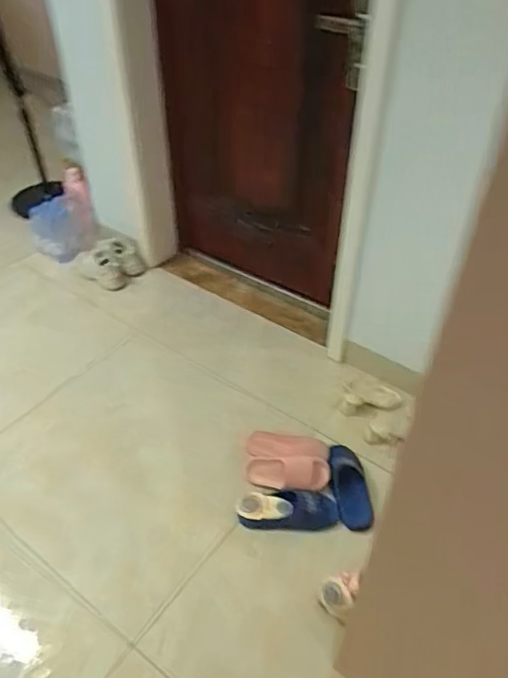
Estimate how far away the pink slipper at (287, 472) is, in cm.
152.3
